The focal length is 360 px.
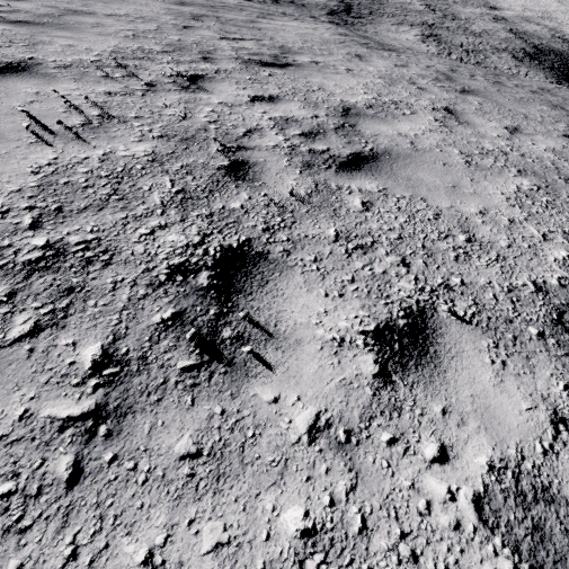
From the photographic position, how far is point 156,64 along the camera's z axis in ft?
16.9

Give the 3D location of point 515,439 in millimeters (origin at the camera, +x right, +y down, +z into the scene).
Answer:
(1008, 686, 1627)

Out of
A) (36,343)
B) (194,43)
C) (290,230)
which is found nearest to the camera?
(36,343)

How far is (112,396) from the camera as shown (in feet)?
4.59

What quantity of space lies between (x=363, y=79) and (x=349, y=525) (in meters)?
7.55

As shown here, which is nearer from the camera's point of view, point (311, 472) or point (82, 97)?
point (311, 472)

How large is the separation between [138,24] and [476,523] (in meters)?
9.06

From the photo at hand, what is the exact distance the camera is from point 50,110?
3247 millimetres

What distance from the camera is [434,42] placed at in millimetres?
74948

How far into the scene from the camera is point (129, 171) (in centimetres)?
269

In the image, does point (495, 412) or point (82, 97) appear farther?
point (82, 97)

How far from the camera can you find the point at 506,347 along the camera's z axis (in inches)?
81.5

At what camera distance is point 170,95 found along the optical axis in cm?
425

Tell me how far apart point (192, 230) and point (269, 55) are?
6.46 m

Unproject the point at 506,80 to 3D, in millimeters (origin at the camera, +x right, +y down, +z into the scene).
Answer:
(6536, -6034, 11273)

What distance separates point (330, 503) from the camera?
4.17 ft

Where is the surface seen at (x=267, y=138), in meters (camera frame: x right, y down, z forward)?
(-0.19, -1.51, 3.78)

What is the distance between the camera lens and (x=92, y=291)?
1776 mm

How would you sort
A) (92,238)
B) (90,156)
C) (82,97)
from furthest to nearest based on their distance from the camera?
(82,97), (90,156), (92,238)

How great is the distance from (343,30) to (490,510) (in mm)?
15637

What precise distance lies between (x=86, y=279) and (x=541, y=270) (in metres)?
3.09

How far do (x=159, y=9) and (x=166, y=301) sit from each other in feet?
33.7

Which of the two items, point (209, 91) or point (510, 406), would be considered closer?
point (510, 406)
